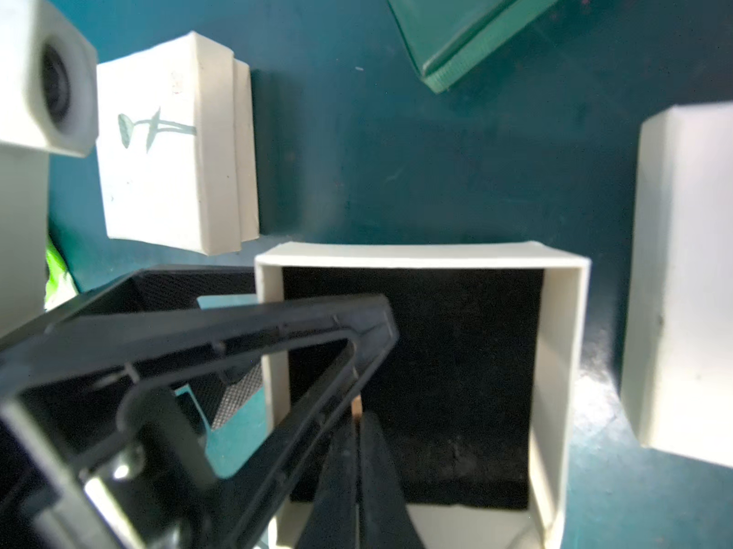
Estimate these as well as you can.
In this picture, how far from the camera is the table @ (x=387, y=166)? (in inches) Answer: 5.2
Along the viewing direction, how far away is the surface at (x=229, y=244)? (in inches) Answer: 5.9
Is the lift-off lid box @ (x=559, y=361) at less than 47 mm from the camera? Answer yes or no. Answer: no
